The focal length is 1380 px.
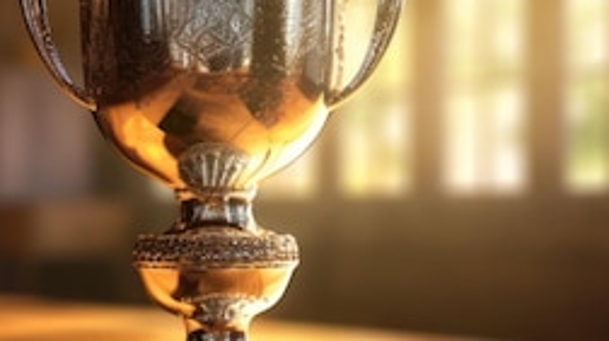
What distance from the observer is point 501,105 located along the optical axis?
16.1ft

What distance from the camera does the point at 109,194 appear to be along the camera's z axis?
7.26 metres

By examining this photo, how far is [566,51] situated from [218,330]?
12.3 feet

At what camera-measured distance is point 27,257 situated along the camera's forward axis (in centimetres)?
692

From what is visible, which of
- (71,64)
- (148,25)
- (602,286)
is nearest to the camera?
(148,25)

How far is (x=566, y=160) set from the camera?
4.69m

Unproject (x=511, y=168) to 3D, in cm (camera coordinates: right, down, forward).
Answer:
(72, -1, 491)

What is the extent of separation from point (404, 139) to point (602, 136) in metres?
0.99

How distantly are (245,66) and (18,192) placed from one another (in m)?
6.33

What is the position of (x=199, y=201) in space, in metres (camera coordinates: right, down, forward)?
(-0.08, 0.02, 1.09)

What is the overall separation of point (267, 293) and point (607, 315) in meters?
3.63

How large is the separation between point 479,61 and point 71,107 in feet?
9.84

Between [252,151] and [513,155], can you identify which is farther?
[513,155]

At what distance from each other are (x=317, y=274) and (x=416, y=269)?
58cm

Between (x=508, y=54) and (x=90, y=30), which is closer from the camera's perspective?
(x=90, y=30)

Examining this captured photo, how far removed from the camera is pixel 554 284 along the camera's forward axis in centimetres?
473

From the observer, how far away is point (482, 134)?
5.01m

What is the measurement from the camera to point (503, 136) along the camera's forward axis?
4927 mm

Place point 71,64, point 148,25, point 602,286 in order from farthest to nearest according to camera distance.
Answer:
1. point 71,64
2. point 602,286
3. point 148,25

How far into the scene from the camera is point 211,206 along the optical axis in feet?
3.56

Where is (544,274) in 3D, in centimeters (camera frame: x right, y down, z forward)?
(82, 36, 476)

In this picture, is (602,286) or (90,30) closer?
(90,30)

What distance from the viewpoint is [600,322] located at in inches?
180
